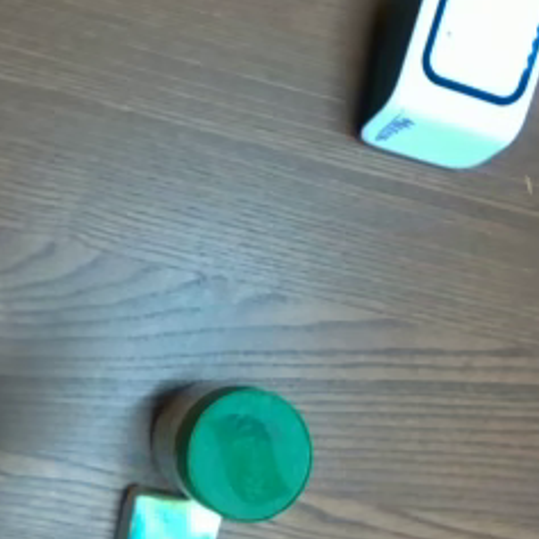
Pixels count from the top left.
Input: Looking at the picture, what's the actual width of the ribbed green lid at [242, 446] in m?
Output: In reality, the ribbed green lid at [242, 446] is 0.069 m wide.
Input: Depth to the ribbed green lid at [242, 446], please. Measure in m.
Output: The ribbed green lid at [242, 446] has a depth from the camera of 0.367 m.
